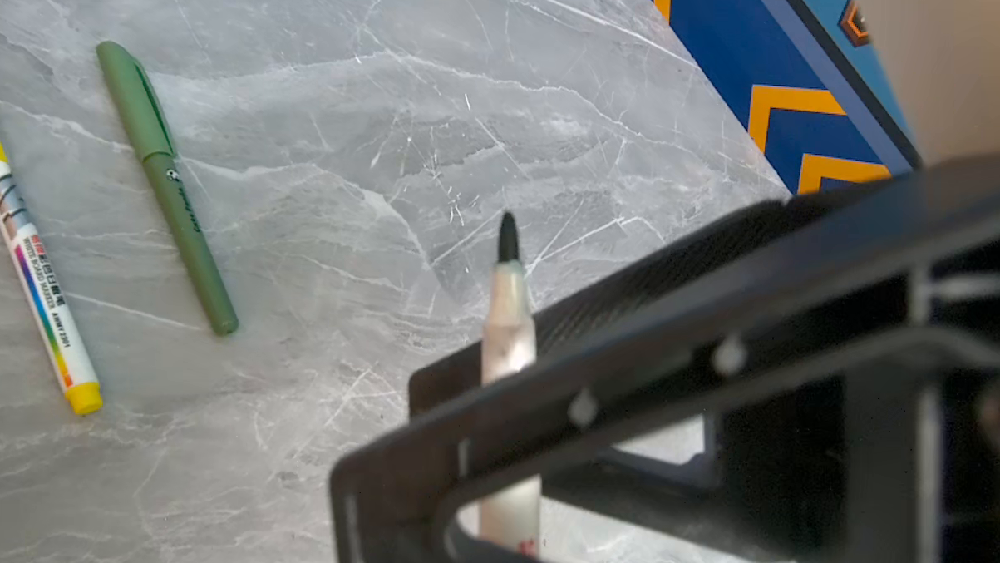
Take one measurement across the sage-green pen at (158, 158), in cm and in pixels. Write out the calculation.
Real span: about 13.9 cm
Edge pixels: (111, 42), (230, 333)
Span in the image = sqrt((230 - 111)^2 + (333 - 42)^2) = 314 px
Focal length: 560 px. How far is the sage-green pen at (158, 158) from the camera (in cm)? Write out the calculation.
Distance = focal length * real span / span in the image = 560 * 13.9 / 314 = 24.8 cm
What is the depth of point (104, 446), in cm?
20.4
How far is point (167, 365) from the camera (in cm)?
22.3
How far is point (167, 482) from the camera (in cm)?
20.8
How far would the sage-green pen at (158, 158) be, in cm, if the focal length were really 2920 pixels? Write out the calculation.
Distance = focal length * real span / span in the image = 2920 * 13.9 / 314 = 129.3 cm
